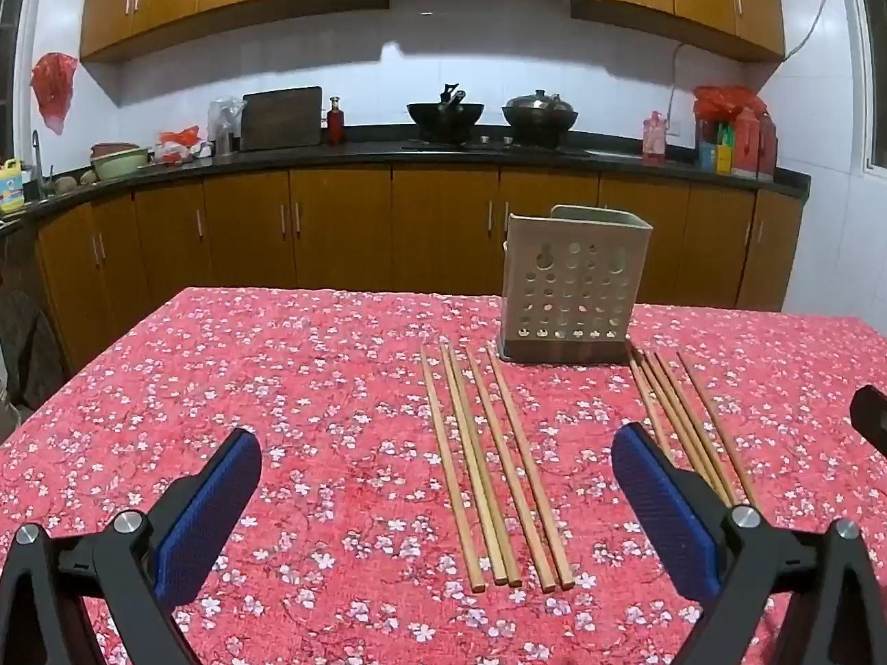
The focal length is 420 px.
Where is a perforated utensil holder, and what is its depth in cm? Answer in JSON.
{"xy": [573, 267], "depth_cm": 36.5}
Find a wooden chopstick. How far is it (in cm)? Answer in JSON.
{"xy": [554, 539], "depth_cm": 21.4}
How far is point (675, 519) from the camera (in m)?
0.071
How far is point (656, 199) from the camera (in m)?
1.458
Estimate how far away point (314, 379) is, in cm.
37.1
